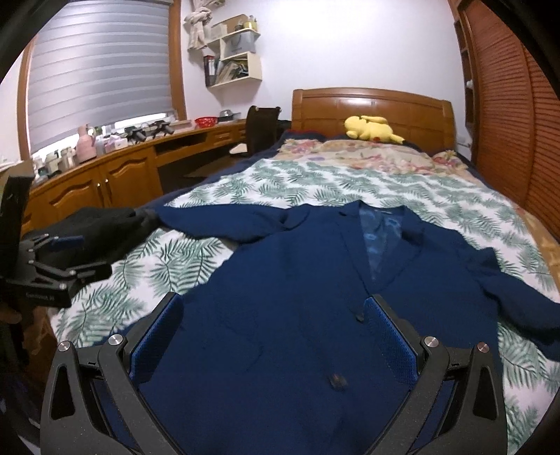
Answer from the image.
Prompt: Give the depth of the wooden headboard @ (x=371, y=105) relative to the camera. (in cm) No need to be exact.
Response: 144 cm.

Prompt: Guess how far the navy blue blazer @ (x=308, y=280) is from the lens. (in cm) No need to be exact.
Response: 32 cm.

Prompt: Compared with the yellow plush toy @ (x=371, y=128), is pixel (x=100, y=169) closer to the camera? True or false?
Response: True.

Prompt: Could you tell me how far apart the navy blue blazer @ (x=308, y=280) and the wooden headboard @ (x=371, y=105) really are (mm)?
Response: 1764 mm.

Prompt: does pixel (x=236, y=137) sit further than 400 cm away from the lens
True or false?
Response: False.

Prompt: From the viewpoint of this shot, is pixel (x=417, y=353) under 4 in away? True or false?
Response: True.

